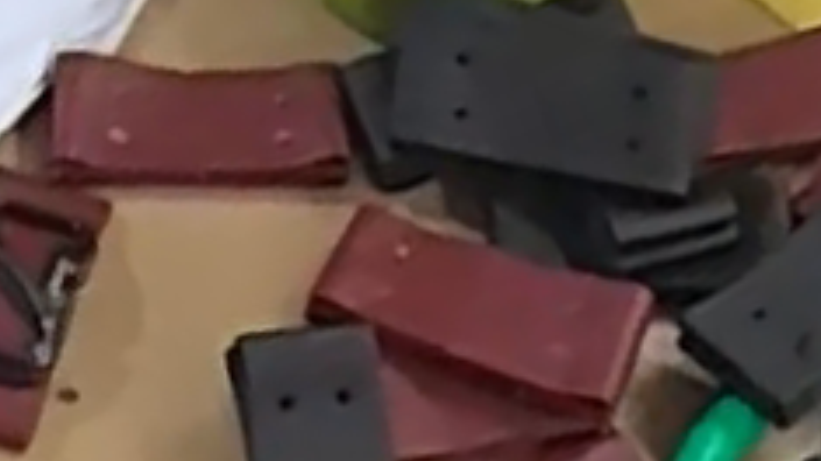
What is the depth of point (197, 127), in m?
0.464
